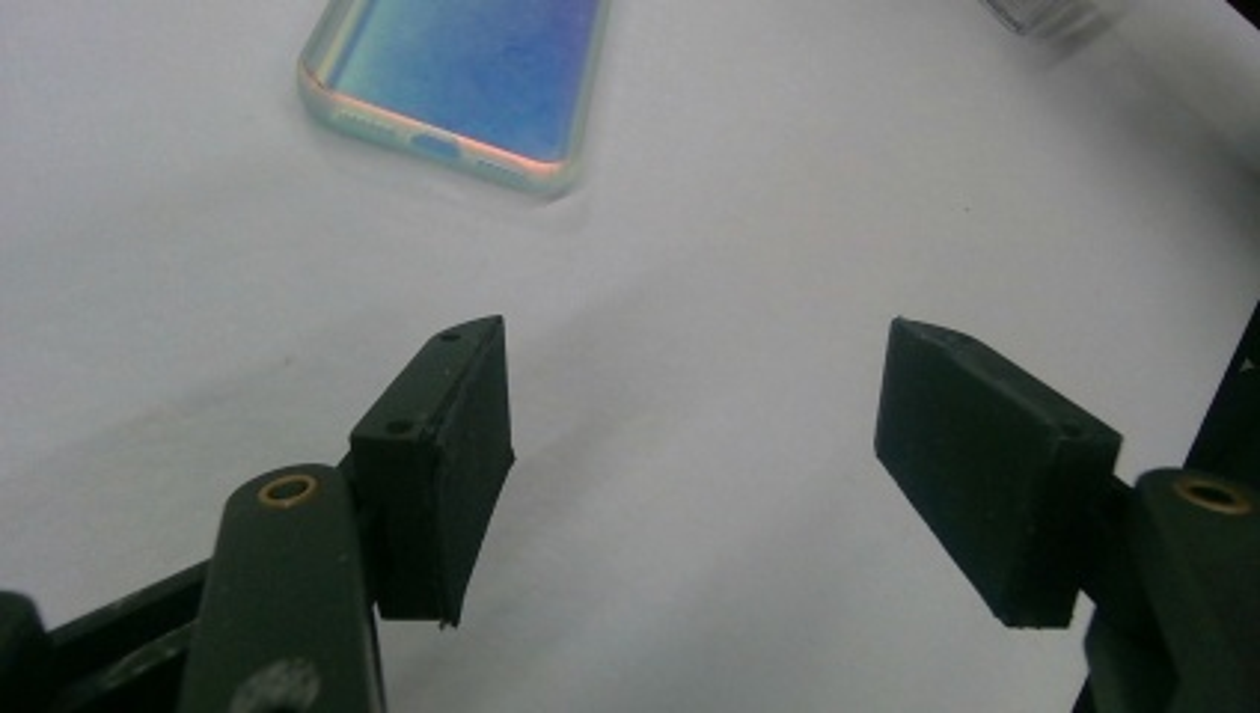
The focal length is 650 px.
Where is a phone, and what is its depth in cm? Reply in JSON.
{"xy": [447, 81], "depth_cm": 18.3}
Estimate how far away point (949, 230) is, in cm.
23.2
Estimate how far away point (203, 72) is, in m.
0.160
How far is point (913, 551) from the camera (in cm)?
17.2
